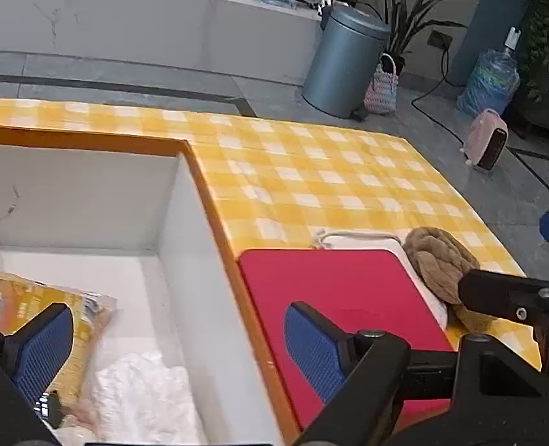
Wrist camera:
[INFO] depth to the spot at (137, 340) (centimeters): 33
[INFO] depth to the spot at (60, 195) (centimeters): 33
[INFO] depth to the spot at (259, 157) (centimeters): 59
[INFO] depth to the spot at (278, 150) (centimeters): 62
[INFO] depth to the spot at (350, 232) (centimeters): 50
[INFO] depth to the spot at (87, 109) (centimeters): 54
